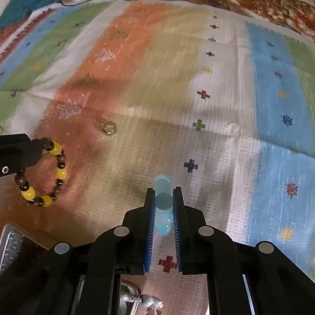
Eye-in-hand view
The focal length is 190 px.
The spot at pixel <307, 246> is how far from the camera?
Estimated at 175 millimeters.

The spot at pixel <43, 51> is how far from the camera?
Estimated at 336 millimeters.

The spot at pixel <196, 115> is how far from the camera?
Estimated at 251 millimeters.

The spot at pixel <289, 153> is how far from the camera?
Estimated at 223 millimeters.

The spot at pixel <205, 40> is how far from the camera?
Estimated at 330 millimeters.

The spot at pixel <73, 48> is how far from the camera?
Estimated at 330 millimeters.

